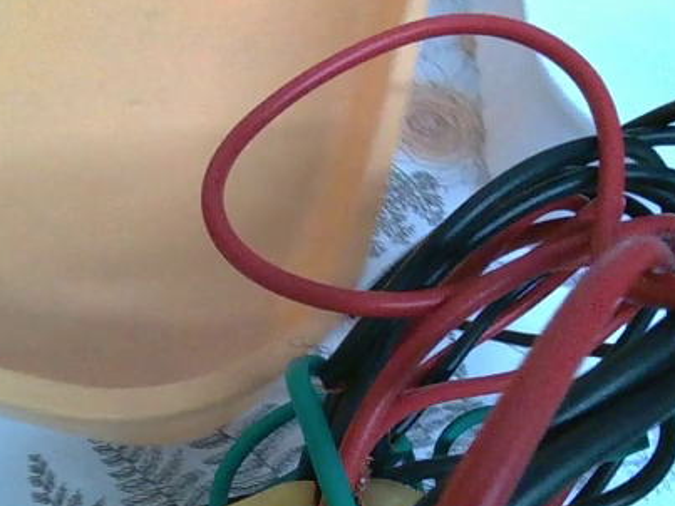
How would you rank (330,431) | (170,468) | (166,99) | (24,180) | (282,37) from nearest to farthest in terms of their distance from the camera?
(330,431) < (170,468) < (24,180) < (166,99) < (282,37)

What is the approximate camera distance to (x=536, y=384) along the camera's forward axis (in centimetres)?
5.4

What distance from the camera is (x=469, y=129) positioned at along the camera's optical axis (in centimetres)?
25.2

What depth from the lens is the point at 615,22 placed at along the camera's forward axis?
30.1 centimetres

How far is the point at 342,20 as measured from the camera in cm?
26.4

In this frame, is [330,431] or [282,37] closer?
[330,431]

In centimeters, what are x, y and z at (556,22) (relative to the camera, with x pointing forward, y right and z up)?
(29.3, 9.7, 10.2)

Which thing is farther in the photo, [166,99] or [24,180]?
[166,99]

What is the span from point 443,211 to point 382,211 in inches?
0.86

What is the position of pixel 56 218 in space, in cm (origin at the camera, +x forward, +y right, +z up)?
(19.6, -8.5, 1.0)

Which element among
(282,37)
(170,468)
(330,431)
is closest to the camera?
(330,431)

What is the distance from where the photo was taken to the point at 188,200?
0.685 ft

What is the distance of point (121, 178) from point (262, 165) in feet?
0.15

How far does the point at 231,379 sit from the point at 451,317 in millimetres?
48

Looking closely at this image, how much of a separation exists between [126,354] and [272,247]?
0.06 m

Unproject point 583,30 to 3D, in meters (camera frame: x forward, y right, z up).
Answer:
(0.294, 0.109, 0.099)

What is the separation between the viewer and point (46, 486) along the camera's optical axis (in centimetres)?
16.0

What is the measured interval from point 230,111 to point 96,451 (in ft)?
0.40

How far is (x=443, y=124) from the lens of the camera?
251 mm

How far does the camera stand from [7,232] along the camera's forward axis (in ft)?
0.63

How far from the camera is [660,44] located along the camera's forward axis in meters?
0.30

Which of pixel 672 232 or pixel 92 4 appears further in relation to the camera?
pixel 92 4

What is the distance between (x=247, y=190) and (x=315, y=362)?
127 mm
